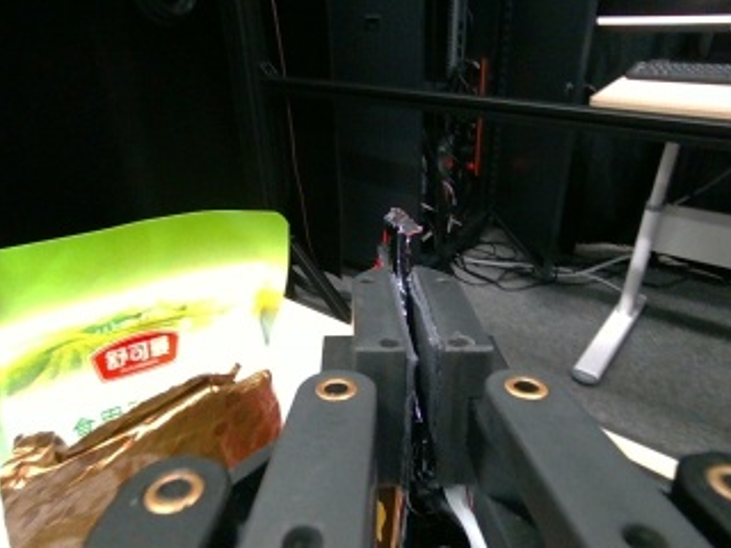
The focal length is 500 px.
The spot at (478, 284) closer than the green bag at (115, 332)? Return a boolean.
False

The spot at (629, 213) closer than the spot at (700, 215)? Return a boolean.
False

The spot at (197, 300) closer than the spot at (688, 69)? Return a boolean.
True

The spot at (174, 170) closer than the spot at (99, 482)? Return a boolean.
False

